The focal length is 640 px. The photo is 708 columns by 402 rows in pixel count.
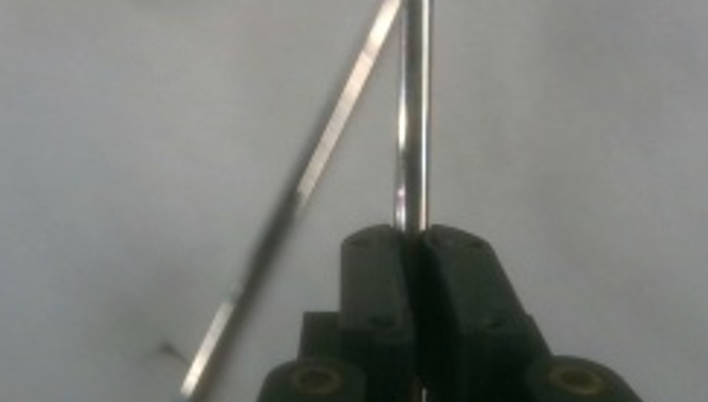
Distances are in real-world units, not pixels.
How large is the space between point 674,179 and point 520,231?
0.042m

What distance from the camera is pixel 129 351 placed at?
15.5 centimetres

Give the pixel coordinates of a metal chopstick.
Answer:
(415, 59)

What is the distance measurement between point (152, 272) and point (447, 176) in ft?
0.253

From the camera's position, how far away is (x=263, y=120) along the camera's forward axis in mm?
159

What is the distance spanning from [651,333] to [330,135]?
96 millimetres

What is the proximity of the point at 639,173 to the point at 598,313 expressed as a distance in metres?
0.037

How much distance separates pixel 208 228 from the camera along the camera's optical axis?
15.7 centimetres

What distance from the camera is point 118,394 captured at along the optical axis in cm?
15.4

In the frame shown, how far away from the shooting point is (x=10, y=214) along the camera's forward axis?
0.510 ft

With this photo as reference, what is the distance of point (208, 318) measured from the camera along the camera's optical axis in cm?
15.6

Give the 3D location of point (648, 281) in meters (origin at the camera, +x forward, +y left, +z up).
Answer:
(0.160, -0.075, -0.021)

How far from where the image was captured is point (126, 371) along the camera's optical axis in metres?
0.155

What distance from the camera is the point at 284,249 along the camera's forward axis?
158 millimetres

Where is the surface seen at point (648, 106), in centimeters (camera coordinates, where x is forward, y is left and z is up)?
(16.2, -7.5, 2.4)

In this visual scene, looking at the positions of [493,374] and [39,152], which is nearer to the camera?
[493,374]
